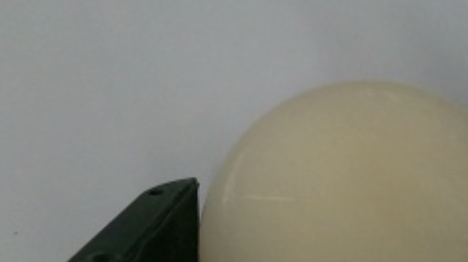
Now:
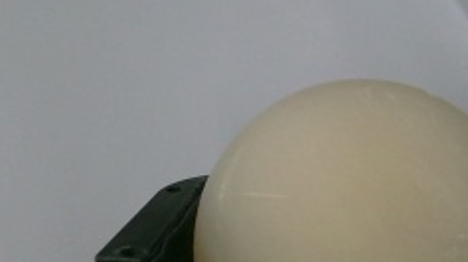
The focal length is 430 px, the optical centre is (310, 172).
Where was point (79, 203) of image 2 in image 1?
[84, 63]
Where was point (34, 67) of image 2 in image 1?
out of view
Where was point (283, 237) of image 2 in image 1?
moved
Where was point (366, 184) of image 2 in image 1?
moved
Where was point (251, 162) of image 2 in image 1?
moved
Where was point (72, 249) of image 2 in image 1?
[78, 116]
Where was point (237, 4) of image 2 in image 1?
out of view
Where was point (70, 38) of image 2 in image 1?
out of view
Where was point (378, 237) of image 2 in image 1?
moved
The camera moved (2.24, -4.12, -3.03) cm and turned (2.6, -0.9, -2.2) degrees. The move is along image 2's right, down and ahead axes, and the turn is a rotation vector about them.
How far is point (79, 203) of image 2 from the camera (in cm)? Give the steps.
Match in image 1: (84, 63)
Lens distortion: small
With the camera's turn undone = (84, 63) rotated by (-2.6, 0.9, 2.2) degrees = (99, 76)
Shift in y = 76 - 203 = -127 px
Pixels from centre = 76 - 172 = -96 px
Depth = (focal length * move down - pixels from centre * move ahead) / shift = (430 * (-4.12) - (-96) * (-3.03)) / (-127) = (-1771.6 - 290.88) / (-127) = -2062.48 / (-127) = 16.2 cm
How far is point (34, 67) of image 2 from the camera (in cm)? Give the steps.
Match in image 1: out of view, so can't triangulate
Depth by eye ~ 17.9 cm
